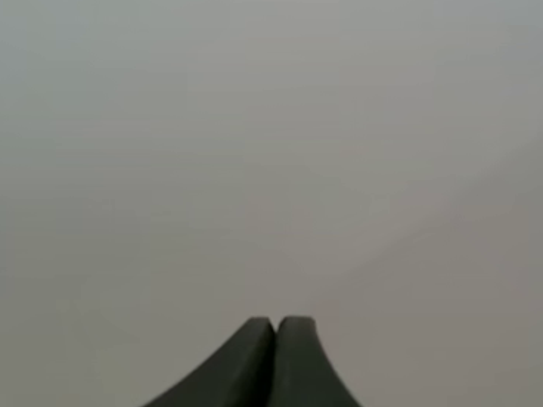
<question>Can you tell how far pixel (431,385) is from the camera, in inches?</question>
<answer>15.0 in</answer>
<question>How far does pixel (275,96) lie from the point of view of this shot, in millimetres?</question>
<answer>335 mm</answer>
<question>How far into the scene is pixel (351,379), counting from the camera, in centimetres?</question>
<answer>38.6 cm</answer>
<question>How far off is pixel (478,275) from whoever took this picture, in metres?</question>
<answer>0.354 m</answer>
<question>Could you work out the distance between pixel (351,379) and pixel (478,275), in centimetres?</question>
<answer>11.2 cm</answer>
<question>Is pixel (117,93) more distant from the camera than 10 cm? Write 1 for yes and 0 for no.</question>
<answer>1</answer>
